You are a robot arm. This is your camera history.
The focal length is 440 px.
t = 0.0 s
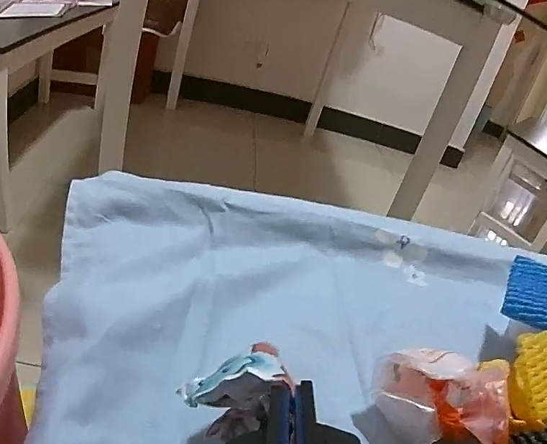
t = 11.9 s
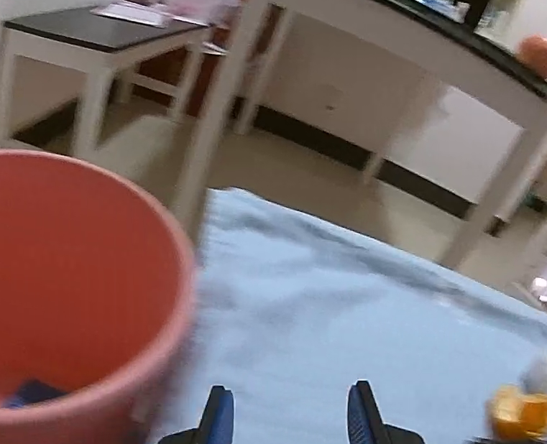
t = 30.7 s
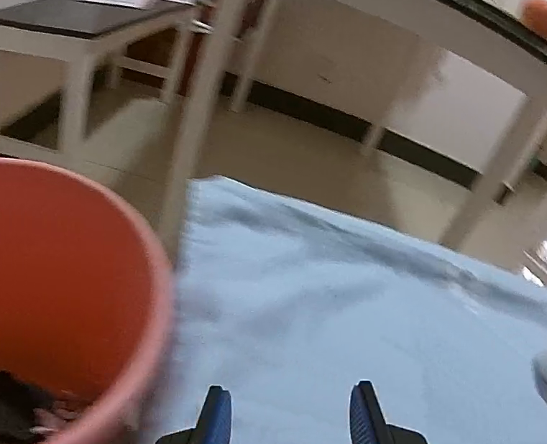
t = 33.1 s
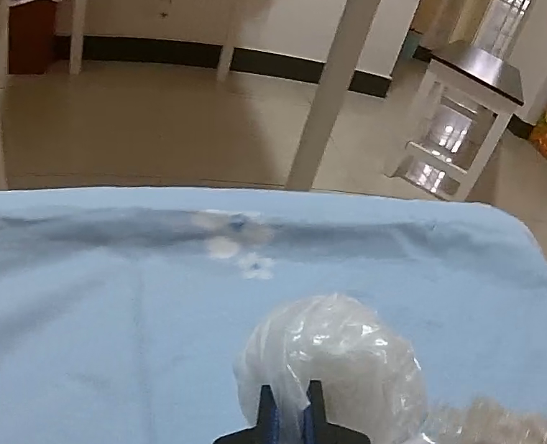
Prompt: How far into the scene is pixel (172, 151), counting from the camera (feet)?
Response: 4.2 ft

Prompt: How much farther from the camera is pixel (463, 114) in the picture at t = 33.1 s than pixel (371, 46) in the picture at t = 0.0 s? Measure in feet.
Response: 1.3 ft

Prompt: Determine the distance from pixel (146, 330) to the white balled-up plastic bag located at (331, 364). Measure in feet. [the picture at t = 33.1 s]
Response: 0.4 ft

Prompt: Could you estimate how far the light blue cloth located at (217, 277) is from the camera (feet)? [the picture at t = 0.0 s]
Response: 0.9 ft

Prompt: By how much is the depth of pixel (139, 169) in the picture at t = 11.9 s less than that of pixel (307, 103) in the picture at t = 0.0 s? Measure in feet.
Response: 1.9 ft

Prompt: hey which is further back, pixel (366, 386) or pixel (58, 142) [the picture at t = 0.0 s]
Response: pixel (58, 142)

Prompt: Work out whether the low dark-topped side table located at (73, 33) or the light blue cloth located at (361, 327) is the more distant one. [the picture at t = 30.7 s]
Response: the low dark-topped side table

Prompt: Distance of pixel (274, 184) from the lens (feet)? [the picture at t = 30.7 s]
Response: 4.8 ft

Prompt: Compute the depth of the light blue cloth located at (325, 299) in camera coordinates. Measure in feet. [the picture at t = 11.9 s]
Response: 1.1 ft

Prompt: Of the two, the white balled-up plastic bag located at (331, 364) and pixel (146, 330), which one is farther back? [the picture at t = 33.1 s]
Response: pixel (146, 330)

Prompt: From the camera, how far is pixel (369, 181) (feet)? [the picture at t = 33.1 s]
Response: 4.6 ft

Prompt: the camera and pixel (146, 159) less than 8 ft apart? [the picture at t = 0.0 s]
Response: yes

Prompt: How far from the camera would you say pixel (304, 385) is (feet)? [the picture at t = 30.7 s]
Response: 0.8 ft

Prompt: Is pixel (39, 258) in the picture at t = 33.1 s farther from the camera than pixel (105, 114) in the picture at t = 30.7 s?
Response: no

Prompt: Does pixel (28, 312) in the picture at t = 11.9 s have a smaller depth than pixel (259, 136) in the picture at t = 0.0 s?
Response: yes

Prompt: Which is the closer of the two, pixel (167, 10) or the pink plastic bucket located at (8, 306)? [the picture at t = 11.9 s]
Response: the pink plastic bucket located at (8, 306)

